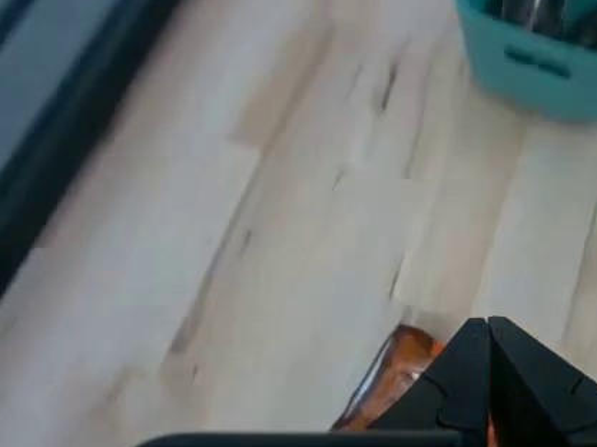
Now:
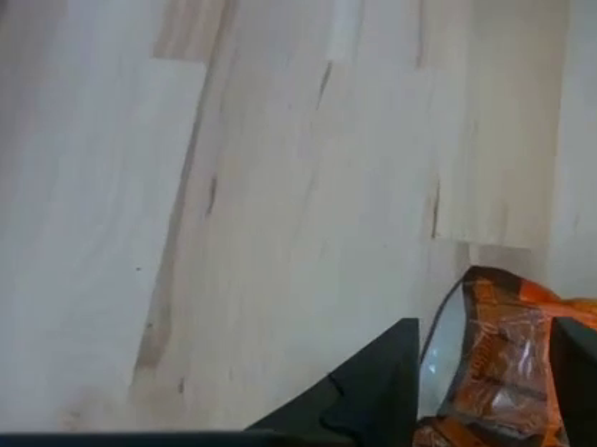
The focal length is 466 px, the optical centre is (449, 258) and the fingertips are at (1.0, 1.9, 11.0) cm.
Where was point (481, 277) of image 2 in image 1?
[408, 333]
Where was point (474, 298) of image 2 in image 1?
[396, 347]
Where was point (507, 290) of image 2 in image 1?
[421, 345]
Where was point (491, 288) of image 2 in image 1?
[413, 342]
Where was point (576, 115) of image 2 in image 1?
[508, 229]
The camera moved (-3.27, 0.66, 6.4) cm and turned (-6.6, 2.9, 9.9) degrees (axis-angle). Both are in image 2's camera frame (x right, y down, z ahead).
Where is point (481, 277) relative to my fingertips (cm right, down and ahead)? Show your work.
Match in image 1: (408, 333)
Lens distortion: small
Corrected for the turn = (408, 333) rotated by (6.6, -2.9, -9.9) degrees = (394, 287)
Shift in x = 394 − 481 = -87 px
Pixels from centre = 394 − 449 = -55 px
Depth = (focal length × move right − pixels from centre × move ahead) ÷ shift = (466 × (-3.27) − (-55) × 6.4) ÷ (-87) = (-1523.82 − (-352)) ÷ (-87) = -1171.82 ÷ (-87) = 13.5 cm
Right of the camera = (x − centre x) × depth ÷ focal length = (481 − 449) × 13.5 ÷ 466 = 0.9 cm
Down from the camera = (y − centre y) × depth ÷ focal length = (277 − 258) × 13.5 ÷ 466 = 0.6 cm
Offset = (right, down, depth) − fingertips = (0.9, 0.6, 13.5) − (1.0, 1.9, 11.0) = (-0.1, -1.3, 2.5) cm
Between the fingers? no
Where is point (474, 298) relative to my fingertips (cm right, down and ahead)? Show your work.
Match in image 1: (396, 347)
Lens distortion: small
Corrected for the turn = (396, 347) rotated by (6.6, -2.9, -9.9) degrees = (384, 303)
Shift in x = 384 − 474 = -90 px
Pixels from centre = 384 − 449 = -65 px
Depth = (focal length × move right − pixels from centre × move ahead) ÷ shift = (466 × (-3.27) − (-65) × 6.4) ÷ (-90) = (-1523.82 − (-416)) ÷ (-90) = -1107.82 ÷ (-90) = 12.3 cm
Right of the camera = (x − centre x) × depth ÷ focal length = (474 − 449) × 12.3 ÷ 466 = 0.7 cm
Down from the camera = (y − centre y) × depth ÷ focal length = (298 − 258) × 12.3 ÷ 466 = 1.1 cm
Offset = (right, down, depth) − fingertips = (0.7, 1.1, 12.3) − (1.0, 1.9, 11.0) = (-0.3, -0.8, 1.3) cm
Between the fingers? maybe
